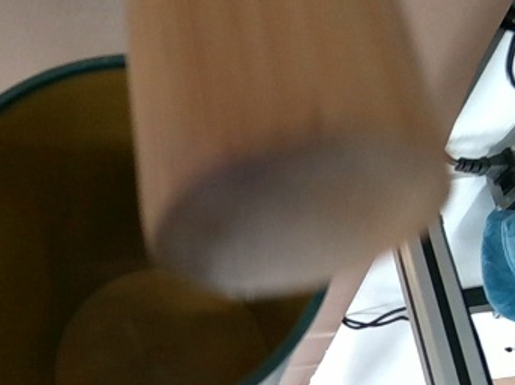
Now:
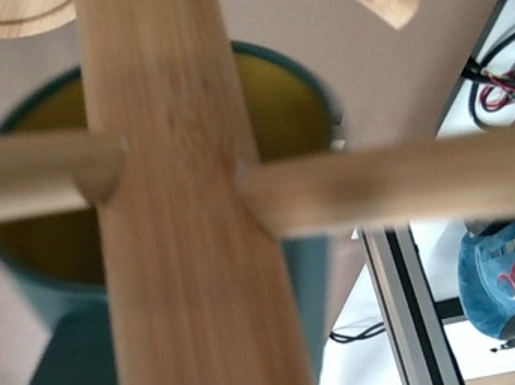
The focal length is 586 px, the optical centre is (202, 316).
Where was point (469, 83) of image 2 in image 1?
[508, 36]
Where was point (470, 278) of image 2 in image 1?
[494, 257]
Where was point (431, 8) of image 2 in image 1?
out of view
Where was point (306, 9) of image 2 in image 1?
out of view
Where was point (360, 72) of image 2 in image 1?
hidden
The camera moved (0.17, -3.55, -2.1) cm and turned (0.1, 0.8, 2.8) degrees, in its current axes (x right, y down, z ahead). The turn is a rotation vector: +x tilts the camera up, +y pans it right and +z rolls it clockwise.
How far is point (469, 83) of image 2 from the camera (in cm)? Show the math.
In image 1: (508, 36)
Lens distortion: small
Corrected for the turn = (508, 36) rotated by (-0.1, -0.8, -2.8) degrees = (484, 25)
Parallax in y = 25 - 83 = -58 px
Pixels from centre = 25 - 316 = -291 px
Depth = (focal length * move down - pixels from centre * move ahead) / parallax = (586 * (-3.55) - (-291) * (-2.1)) / (-58) = (-2080.3 - 611.1) / (-58) = -2691.4 / (-58) = 46.4 cm
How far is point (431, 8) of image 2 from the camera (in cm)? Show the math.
In image 1: out of view, so can't triangulate
Estimated depth ≈ 37.2 cm
